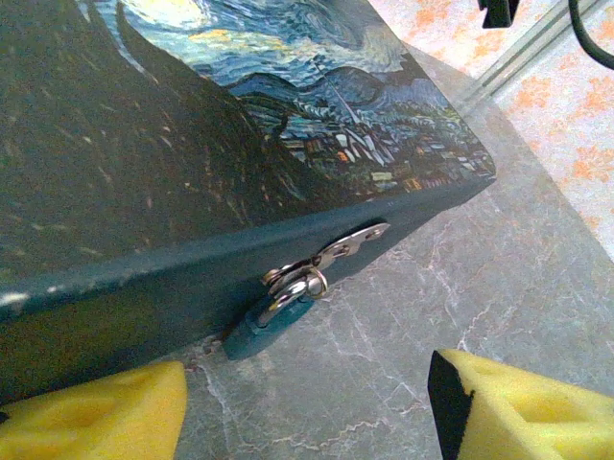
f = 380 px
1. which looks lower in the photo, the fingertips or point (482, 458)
Point (482, 458).
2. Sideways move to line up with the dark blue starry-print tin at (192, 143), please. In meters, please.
Left: 0.022 meters.
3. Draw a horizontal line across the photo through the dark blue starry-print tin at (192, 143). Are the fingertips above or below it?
Below.
